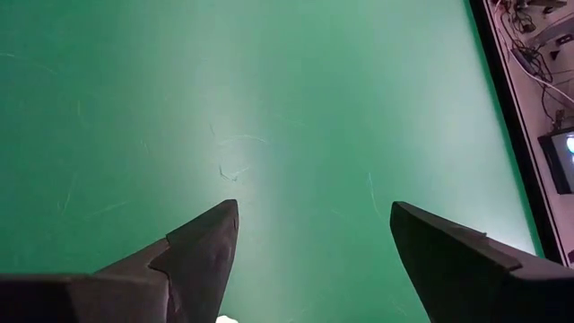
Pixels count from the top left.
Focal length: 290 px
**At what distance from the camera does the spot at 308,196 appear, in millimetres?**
Maybe 283 millimetres.

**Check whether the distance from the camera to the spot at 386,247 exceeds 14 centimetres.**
Yep.

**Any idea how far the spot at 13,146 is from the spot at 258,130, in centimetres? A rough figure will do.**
It comes to 17 centimetres.

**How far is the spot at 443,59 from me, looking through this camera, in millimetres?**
The camera is 420 millimetres from the spot at 443,59.

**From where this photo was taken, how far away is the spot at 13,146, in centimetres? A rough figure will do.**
Roughly 19 centimetres from the viewpoint.

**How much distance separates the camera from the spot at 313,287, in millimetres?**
About 267 millimetres.

